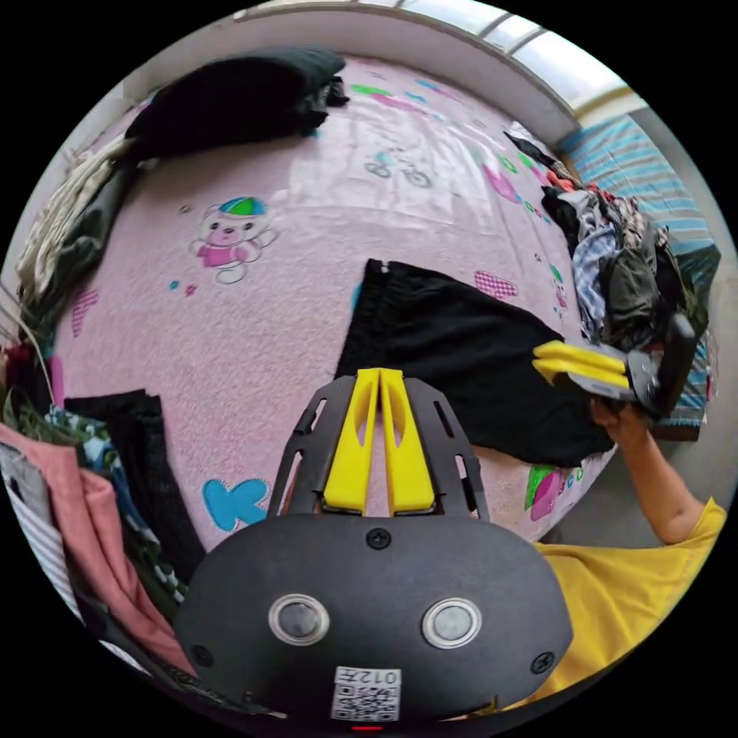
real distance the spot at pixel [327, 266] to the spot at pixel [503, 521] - 62.6 cm
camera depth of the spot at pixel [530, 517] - 42.0 cm
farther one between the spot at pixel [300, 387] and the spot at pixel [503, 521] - the spot at pixel [503, 521]
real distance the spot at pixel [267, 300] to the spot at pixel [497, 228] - 54.9 cm
